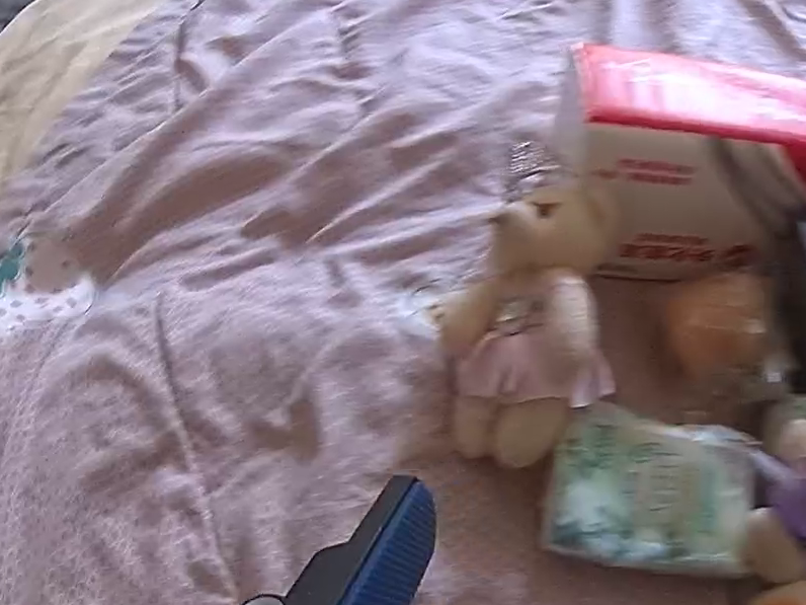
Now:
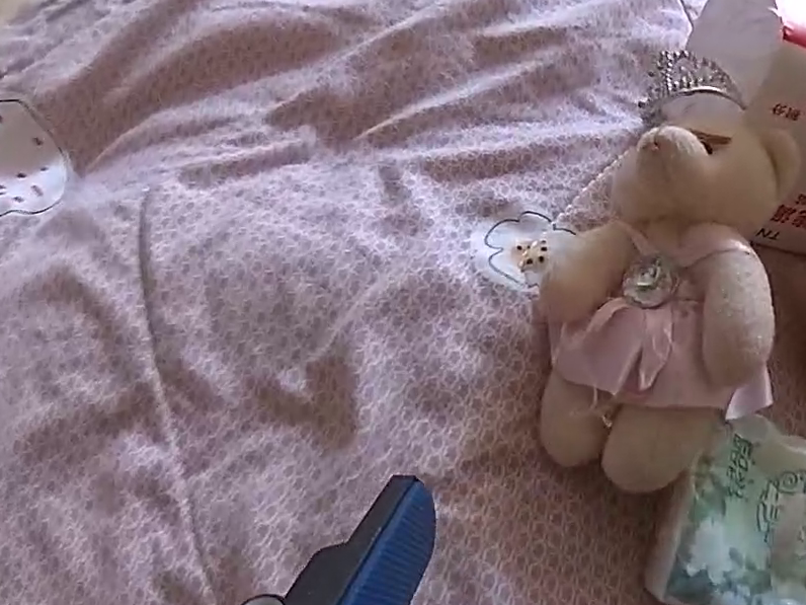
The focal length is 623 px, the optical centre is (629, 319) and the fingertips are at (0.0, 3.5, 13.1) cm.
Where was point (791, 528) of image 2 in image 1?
[646, 488]
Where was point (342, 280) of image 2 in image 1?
[305, 344]
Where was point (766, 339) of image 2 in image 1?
[584, 345]
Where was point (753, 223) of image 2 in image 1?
[587, 262]
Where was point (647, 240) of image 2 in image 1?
[511, 287]
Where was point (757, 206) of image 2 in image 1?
[585, 250]
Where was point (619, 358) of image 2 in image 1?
[493, 373]
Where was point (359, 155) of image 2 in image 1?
[311, 253]
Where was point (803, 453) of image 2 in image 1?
[651, 430]
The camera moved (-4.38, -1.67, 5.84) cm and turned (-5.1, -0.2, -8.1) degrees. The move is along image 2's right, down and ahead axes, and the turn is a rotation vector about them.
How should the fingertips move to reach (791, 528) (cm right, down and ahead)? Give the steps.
Same point in image 1: (646, 488)
Lens distortion: large, but it has little effect on this depth
Without the rotation = (646, 488) rotated by (5.1, 0.2, 8.1) degrees = (628, 431)
Disparity in x = 628 - 791 = -163 px
Pixels from centre = 628 - 629 = -1 px
Depth = (focal length * move right - pixels from centre * move ahead) / disparity = (623 * (-4.38) - (-1) * 5.84) / (-163) = (-2728.74 - (-5.84)) / (-163) = -2722.9 / (-163) = 16.7 cm
Right of the camera: about 4.6 cm
Down from the camera: about 6.0 cm
Offset = (right, down, depth) - fingertips = (4.6, 6.0, 16.7) - (0.0, 3.5, 13.1) = (4.6, 2.5, 3.6) cm
Between the fingers? no
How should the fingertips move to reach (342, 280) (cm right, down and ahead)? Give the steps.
Same point in image 1: (305, 344)
Lens distortion: large, but it has little effect on this depth
Without the rotation = (305, 344) rotated by (5.1, 0.2, 8.1) degrees = (310, 243)
Disparity in y = 243 - 280 = -37 px
Pixels from centre = 243 - 319 = -76 px
Depth = (focal length * move down - pixels from centre * move ahead) / disparity = (623 * (-1.67) - (-76) * 5.84) / (-37) = (-1040.41 - (-443.84)) / (-37) = -596.57 / (-37) = 16.1 cm
Right of the camera: about -8.0 cm
Down from the camera: about -1.1 cm
Offset = (right, down, depth) - fingertips = (-8.0, -1.1, 16.1) - (0.0, 3.5, 13.1) = (-8.0, -4.6, 3.0) cm
Between the fingers? no
